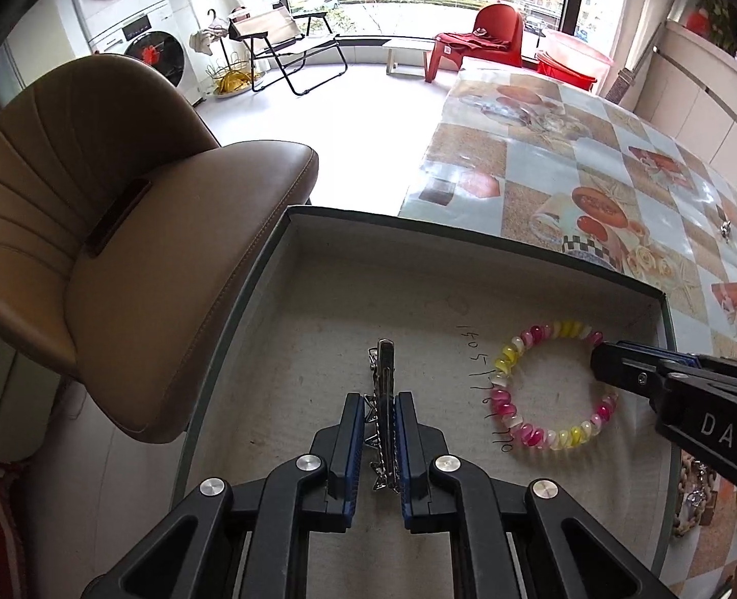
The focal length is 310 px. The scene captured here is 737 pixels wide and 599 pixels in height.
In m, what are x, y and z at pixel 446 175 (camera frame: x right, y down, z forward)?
(0.055, -0.089, 0.208)

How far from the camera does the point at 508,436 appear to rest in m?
0.120

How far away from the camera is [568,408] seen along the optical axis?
122mm

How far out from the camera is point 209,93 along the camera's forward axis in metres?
1.670

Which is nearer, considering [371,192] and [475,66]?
[475,66]

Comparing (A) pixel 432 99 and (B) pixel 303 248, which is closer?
(B) pixel 303 248

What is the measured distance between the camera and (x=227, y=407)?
0.373 feet

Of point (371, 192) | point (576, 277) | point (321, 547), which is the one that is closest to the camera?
point (321, 547)

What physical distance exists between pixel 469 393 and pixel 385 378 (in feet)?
0.131

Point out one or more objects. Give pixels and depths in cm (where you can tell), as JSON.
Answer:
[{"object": "brown leather chair", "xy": [122, 227], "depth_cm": 40.9}, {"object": "bracelet", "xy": [509, 381]}, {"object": "open grey cardboard box", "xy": [479, 239], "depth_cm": 13.8}, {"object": "metal hair clip", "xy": [385, 375], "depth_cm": 12.5}, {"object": "chain", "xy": [689, 493]}]

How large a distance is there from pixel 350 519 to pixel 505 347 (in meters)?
0.108

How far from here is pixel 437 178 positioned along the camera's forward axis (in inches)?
8.15

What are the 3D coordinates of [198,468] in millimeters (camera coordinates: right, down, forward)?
(-68, 65, 98)

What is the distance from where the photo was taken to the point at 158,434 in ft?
0.903

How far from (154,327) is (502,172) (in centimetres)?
38.7

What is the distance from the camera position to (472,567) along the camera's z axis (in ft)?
0.127

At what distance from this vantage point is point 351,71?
1.575 meters

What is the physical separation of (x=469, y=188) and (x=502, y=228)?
0.040 metres
